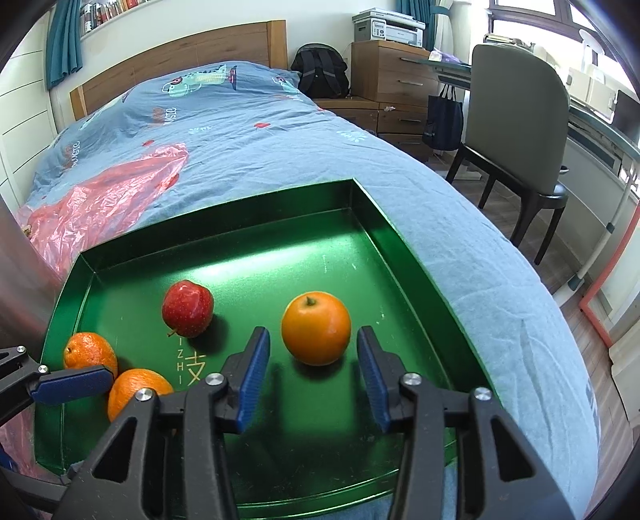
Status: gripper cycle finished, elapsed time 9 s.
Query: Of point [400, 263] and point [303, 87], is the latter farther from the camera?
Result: yes
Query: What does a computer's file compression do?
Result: It encodes data in fewer bits so that files take up less storage space.
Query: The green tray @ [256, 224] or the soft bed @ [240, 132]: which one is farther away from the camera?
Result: I'd go with the soft bed.
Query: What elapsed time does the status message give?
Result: The elapsed time given is 9 s.
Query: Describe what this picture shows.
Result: A black gripper with blue-tipped fingers reaches over a shiny green tray holding a red fruit and three orange fruits, set on a bed with blue bedding in a room with a desk and chair.
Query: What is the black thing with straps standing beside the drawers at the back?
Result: It is a backpack.
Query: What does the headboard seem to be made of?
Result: The headboard seems to be made of wood.
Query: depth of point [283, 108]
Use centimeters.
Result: 66.9cm from the camera.
